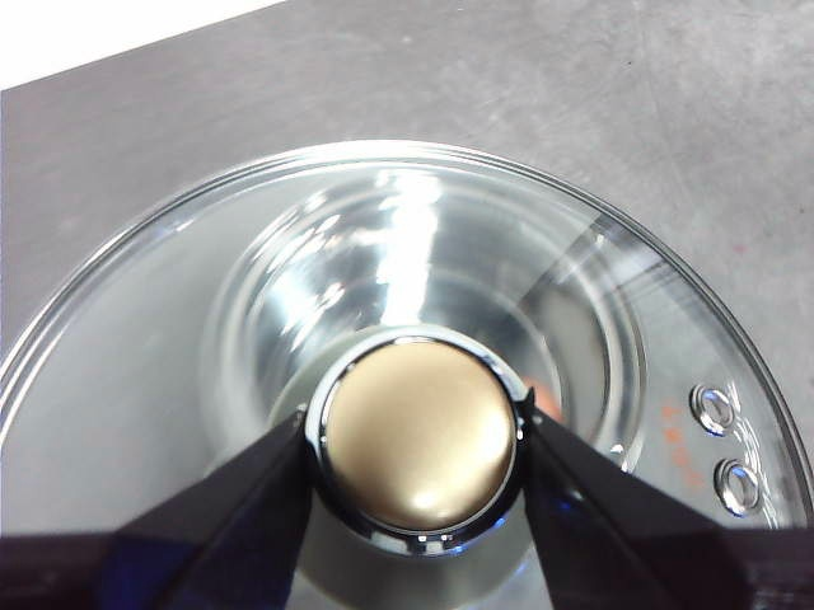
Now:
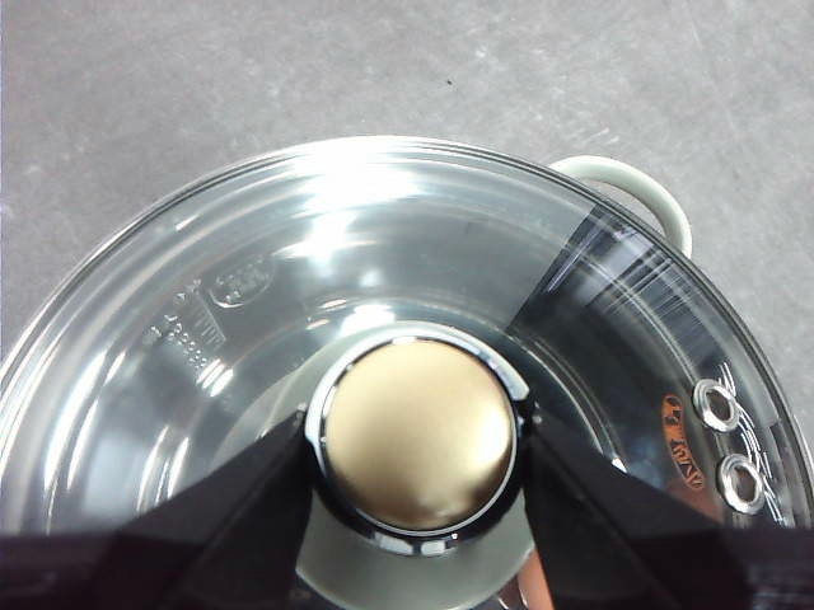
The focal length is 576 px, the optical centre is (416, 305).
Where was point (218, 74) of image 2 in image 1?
[307, 126]
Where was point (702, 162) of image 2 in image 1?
[651, 196]
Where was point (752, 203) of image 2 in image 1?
[685, 226]
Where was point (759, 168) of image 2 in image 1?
[693, 202]
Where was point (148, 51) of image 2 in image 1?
[259, 109]
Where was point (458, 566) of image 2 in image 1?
moved
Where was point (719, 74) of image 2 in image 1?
[668, 135]
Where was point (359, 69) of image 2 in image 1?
[405, 125]
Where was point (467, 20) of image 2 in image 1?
[484, 94]
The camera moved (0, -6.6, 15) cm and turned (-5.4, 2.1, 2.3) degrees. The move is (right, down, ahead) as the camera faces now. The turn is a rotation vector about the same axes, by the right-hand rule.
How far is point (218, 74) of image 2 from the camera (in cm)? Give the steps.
In image 1: (307, 126)
Lens distortion: small
Corrected for the turn = (307, 126) rotated by (5.4, -2.1, -2.3) degrees = (272, 68)
Disparity in x = 272 - 218 = 54 px
Pixels from centre = 272 - 416 = -144 px
Depth = (focal length · move right - pixels from centre · move ahead) / disparity = (576 · 0 - (-144) · 15) / 54 = (0 - (-2160)) / 54 = 2160 / 54 = 40.0 cm
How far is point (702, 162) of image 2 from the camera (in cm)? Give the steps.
In image 1: (651, 196)
Lens distortion: small
Corrected for the turn = (651, 196) rotated by (5.4, -2.1, -2.3) degrees = (626, 131)
Disparity in x = 626 - 702 = -76 px
Pixels from centre = 626 - 416 = 210 px
Depth = (focal length · move right - pixels from centre · move ahead) / disparity = (576 · 0 - 210 · 15) / (-76) = (0 - 3150) / (-76) = -3150 / (-76) = 41.4 cm
